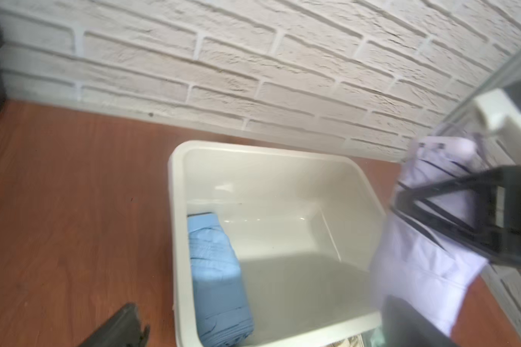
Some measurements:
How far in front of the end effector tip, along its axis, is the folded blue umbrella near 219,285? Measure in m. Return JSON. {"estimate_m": 0.156}
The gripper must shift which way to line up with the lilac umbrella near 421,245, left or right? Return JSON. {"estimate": "right"}
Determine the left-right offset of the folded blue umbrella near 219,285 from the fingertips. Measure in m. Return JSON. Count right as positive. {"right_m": -0.058}
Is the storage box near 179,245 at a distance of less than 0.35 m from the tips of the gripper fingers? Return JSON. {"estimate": true}
